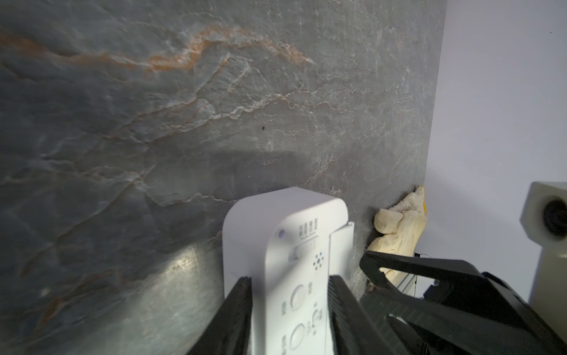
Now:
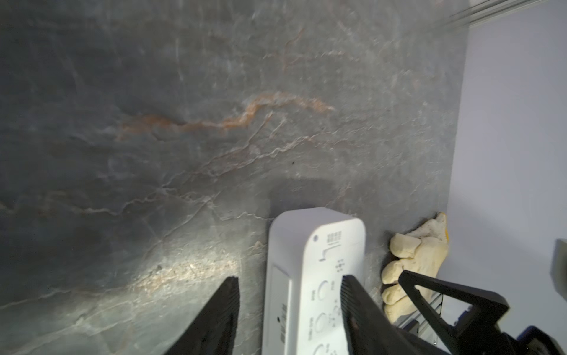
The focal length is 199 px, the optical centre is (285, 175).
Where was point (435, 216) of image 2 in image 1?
[414, 190]
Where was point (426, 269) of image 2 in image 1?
[407, 243]
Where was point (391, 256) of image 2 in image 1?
[375, 233]
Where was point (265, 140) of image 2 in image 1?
[222, 94]
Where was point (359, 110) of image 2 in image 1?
[342, 67]
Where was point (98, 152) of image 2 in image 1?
out of view
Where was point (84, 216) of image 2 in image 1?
out of view
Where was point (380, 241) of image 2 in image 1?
[364, 219]
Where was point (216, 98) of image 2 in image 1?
[132, 19]
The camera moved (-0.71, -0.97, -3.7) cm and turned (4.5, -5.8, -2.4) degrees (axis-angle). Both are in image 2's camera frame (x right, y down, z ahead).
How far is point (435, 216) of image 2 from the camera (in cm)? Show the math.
Same point in image 1: (414, 190)
Lens distortion: small
With the camera's turn undone = (414, 190) rotated by (-4.5, 5.8, 2.4) degrees = (445, 214)
Parallax in x = 445 - 435 = 10 px
Pixels from centre = 445 - 285 = 160 px
Depth = (focal length · move right - pixels from centre · move ahead) / parallax = (199 · (-0.71) - 160 · (-3.7)) / 10 = (-141.29 - (-592)) / 10 = 450.71 / 10 = 45.1 cm
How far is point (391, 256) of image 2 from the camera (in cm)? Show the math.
Same point in image 1: (375, 233)
Lens distortion: small
With the camera's turn undone = (375, 233) rotated by (-4.5, 5.8, 2.4) degrees = (400, 259)
Parallax in x = 400 - 391 = 9 px, too small to triangulate
Estimated depth ≈ 32.0 cm
